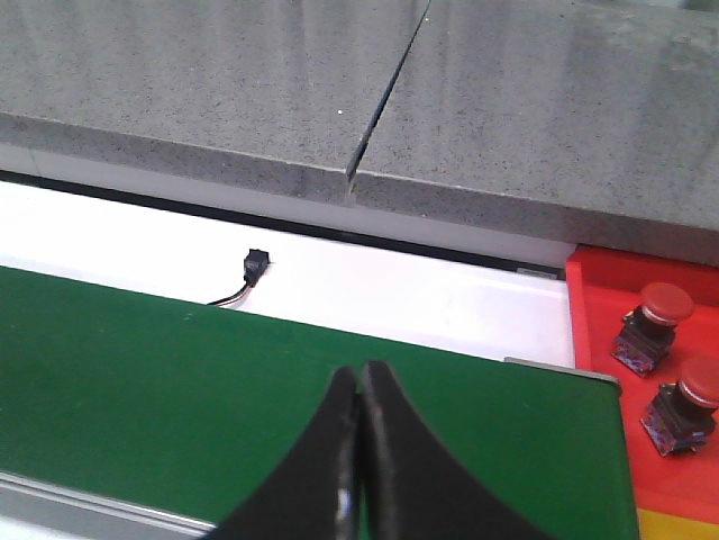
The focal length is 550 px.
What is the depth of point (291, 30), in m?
0.751
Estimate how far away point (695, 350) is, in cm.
48.9
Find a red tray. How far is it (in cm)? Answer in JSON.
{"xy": [604, 278], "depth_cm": 53.1}
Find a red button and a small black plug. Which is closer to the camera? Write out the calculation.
Red button: at (667, 300), depth ≈ 42.7 cm
Small black plug: at (258, 259), depth ≈ 53.7 cm
Comparison: 42.7 < 53.7
Closer: red button
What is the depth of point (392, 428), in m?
0.086
